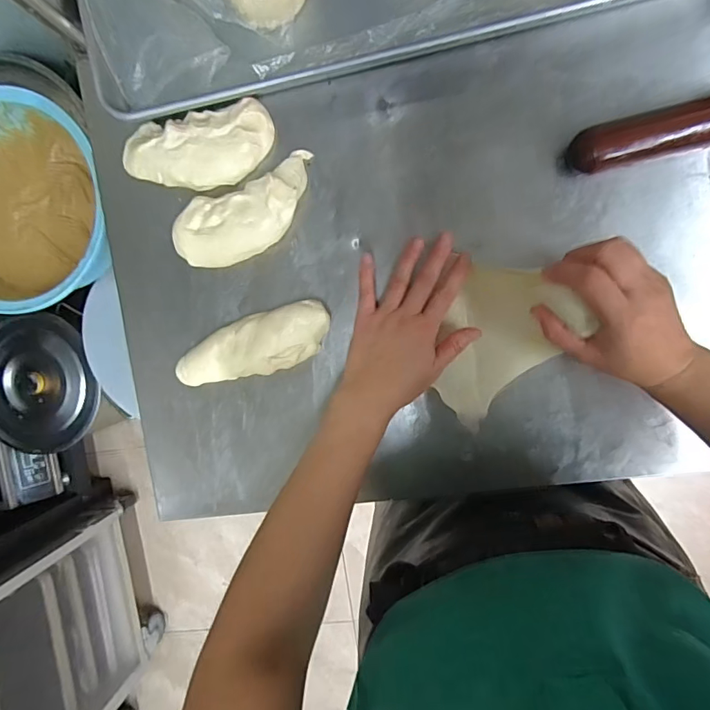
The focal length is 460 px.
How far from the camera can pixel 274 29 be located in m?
0.434

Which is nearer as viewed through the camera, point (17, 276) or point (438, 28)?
point (438, 28)

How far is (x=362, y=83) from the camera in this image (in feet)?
1.444

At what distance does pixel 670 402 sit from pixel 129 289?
51.5 centimetres

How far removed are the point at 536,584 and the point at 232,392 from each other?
33.2 centimetres

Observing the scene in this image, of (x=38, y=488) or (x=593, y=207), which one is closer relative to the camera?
(x=593, y=207)

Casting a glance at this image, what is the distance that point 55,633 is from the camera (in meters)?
1.117

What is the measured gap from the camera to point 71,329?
1.018 meters

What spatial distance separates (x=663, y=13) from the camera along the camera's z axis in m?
0.403

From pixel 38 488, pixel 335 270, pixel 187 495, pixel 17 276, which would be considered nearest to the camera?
pixel 335 270

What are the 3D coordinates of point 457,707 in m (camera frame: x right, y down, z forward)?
(0.045, 0.153, 0.200)

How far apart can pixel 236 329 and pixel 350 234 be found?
148 mm

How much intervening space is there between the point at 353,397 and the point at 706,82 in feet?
1.407

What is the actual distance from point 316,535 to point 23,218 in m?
0.871

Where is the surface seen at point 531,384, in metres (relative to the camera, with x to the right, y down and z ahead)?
(0.169, 0.028, 0.439)

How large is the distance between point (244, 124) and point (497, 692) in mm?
470

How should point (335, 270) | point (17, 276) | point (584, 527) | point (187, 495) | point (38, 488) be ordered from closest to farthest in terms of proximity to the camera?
point (584, 527), point (335, 270), point (187, 495), point (17, 276), point (38, 488)

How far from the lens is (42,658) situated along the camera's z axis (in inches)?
42.26

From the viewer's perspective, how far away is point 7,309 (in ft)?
2.584

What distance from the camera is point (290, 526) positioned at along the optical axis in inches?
13.21

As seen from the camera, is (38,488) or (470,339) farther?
(38,488)

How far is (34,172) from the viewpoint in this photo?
85.5 centimetres

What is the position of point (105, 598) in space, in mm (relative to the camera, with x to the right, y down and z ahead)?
(-695, 677, 1281)
